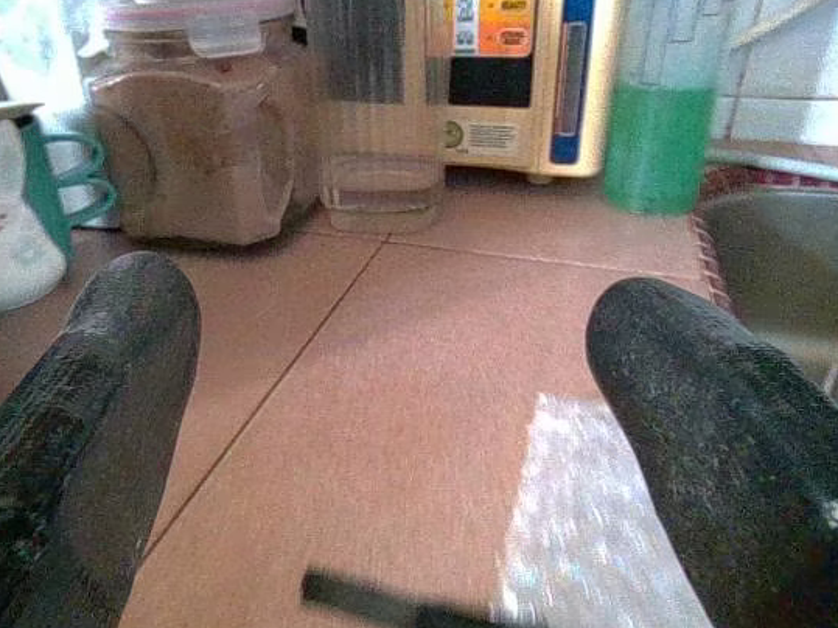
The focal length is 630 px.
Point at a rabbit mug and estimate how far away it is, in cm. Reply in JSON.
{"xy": [5, 257], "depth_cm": 32.5}
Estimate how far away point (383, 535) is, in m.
0.206
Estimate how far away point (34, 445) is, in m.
0.060
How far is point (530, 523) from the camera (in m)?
0.188
